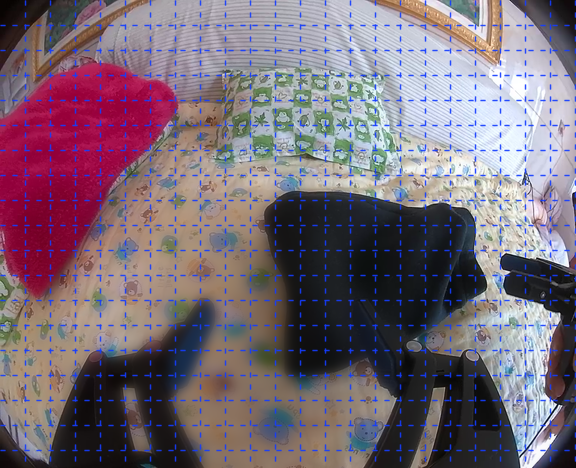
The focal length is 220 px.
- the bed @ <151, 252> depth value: 22.8 cm.
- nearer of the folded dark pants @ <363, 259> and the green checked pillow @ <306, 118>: The folded dark pants.
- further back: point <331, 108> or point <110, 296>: Point <331, 108>.
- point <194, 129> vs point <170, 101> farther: Point <194, 129>.
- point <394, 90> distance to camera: 37.5 cm.
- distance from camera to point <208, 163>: 34.7 cm.
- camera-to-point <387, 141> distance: 37.0 cm.
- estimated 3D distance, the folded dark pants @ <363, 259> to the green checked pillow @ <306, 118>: 27.8 cm.
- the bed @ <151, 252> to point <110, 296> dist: 7.3 cm.
